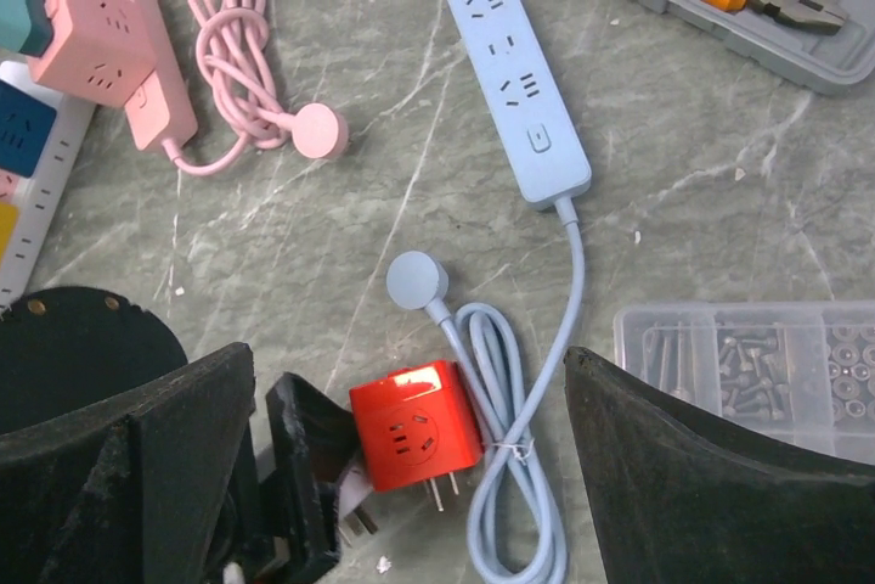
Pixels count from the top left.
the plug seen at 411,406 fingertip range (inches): 5.7
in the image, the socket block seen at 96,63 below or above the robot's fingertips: above
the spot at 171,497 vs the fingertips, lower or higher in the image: lower
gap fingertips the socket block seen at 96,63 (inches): 14.0
